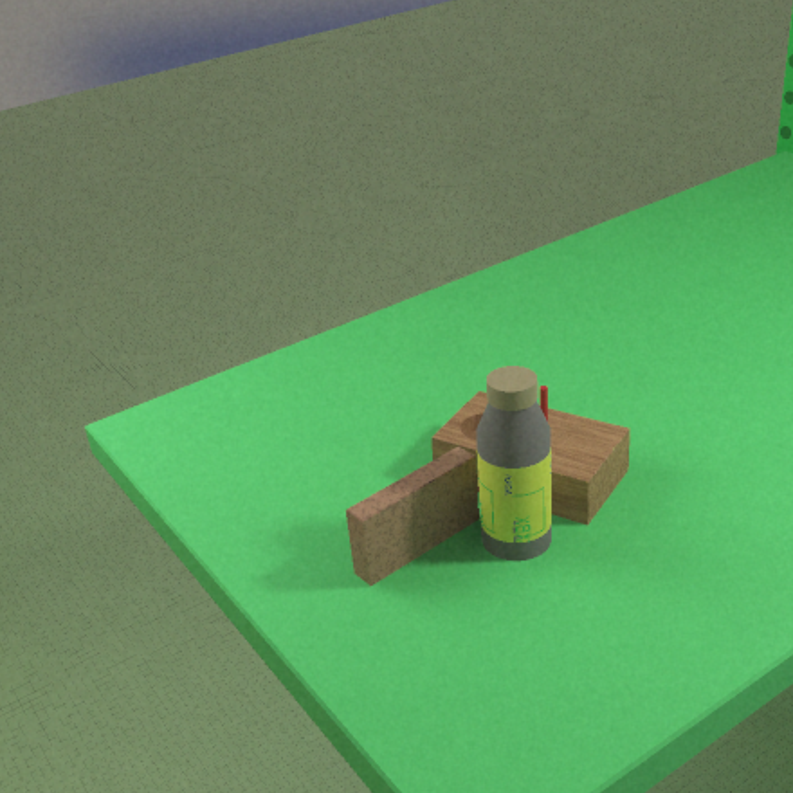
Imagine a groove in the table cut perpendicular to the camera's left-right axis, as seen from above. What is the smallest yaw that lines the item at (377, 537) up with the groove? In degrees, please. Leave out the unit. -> 53
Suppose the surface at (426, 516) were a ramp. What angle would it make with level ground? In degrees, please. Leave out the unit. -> 90
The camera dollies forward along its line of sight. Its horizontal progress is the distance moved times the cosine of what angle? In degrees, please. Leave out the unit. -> 31
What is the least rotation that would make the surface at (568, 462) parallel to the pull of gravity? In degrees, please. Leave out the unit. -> 90
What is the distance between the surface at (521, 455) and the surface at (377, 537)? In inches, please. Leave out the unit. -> 4
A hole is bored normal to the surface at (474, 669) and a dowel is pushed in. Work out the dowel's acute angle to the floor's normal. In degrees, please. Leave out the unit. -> 0
